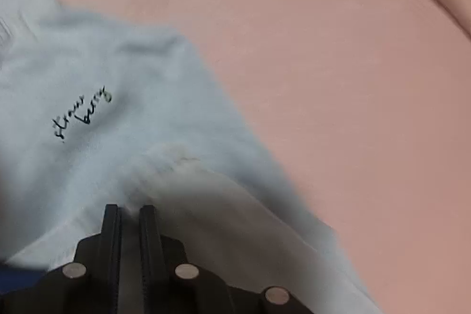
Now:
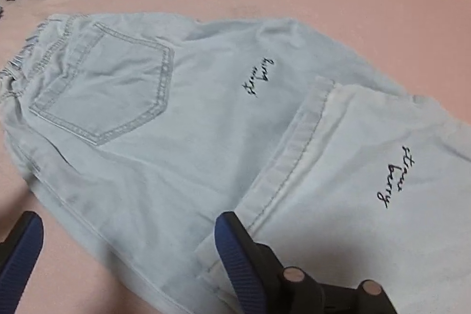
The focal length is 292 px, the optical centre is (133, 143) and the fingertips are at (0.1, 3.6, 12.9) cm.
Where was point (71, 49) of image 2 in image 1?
out of view
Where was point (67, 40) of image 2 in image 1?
out of view
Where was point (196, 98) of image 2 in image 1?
[8, 111]
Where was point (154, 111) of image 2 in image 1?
out of view
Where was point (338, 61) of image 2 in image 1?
[210, 121]
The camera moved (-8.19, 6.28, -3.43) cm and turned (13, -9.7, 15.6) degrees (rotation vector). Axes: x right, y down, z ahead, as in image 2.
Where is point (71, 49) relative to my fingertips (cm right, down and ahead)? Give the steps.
Match in image 1: out of view, so can't triangulate
Depth by eye ≈ 26.4 cm
Right of the camera ≈ -5.9 cm
Down from the camera ≈ -8.9 cm
Offset = (right, down, depth) − fingertips = (-5.9, -8.9, 26.4) − (0.1, 3.6, 12.9) = (-6.0, -12.5, 13.5) cm
Between the fingers? no
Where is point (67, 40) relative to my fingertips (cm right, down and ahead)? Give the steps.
Match in image 1: out of view, so can't triangulate
Depth by eye ≈ 26.8 cm
Right of the camera ≈ -6.5 cm
Down from the camera ≈ -10.0 cm
Offset = (right, down, depth) − fingertips = (-6.5, -10.0, 26.8) − (0.1, 3.6, 12.9) = (-6.6, -13.6, 13.9) cm
Between the fingers? no
